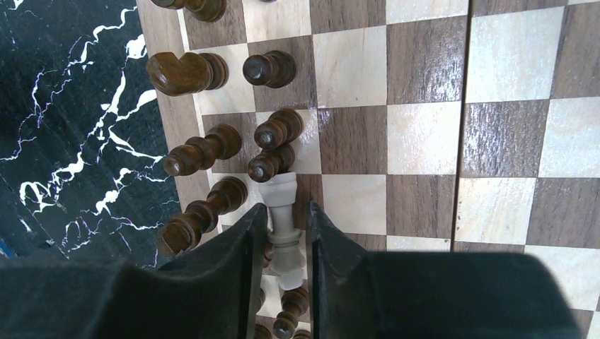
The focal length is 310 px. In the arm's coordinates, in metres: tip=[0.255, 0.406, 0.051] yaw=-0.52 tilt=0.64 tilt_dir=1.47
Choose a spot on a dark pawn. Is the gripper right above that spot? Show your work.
Dark pawn: at (269, 67)
Spot straight below the gripper: (284, 208)
Error right in the picture ≈ 0.002 m
Error up in the picture ≈ 0.065 m
Picture right, in the arm's axes = (cos(yaw), sin(yaw)) = (cos(-0.52), sin(-0.52)) = (0.868, -0.497)
Picture up, in the arm's axes = (-sin(yaw), cos(yaw)) = (0.497, 0.868)
Move = error right × picture right + error up × picture up = 0.002 × (0.868, -0.497) + 0.065 × (0.497, 0.868) = (0.034, 0.055) m
Goal = tip + move = (0.255, 0.406) + (0.034, 0.055) = (0.289, 0.461) m
Distance to move = √(0.034² + 0.055²) = 0.065 m
Lined up (within 0.02 m)? 0.065 ≥ 0.02, so no
